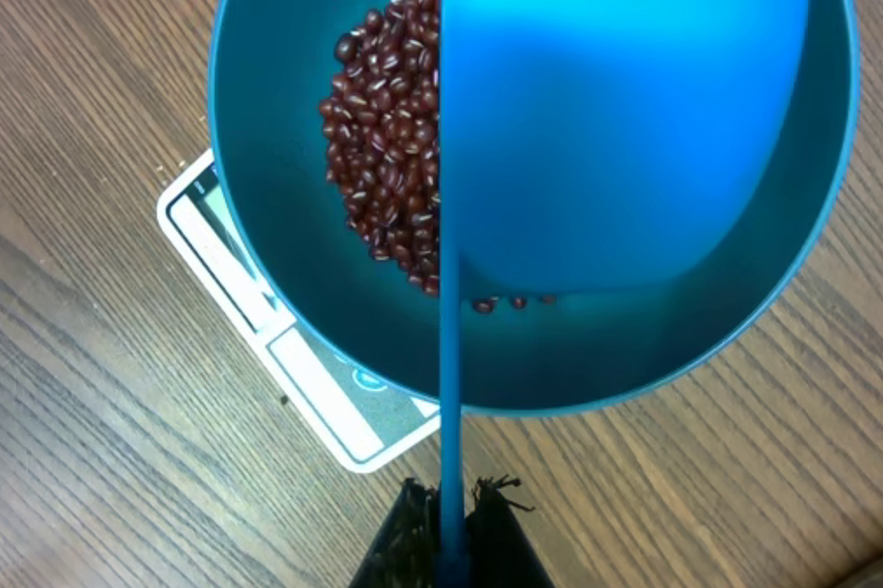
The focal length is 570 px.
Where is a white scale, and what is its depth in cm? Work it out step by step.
Position in the image: (365, 417)
Edge pixels: (169, 186), (402, 450)
Apparent span = sqrt((402 - 169)**2 + (450 - 186)**2) = 352 px
Physical span ~ 15.2 cm
Depth = focal length * physical span / apparent span = 570 * 15.2 / 352 = 24.6 cm
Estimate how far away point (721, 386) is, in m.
0.250
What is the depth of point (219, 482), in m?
0.271
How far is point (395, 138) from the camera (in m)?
0.187
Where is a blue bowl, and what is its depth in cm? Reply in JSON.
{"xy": [568, 356], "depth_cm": 18.0}
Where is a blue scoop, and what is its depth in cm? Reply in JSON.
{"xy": [618, 95], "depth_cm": 16.8}
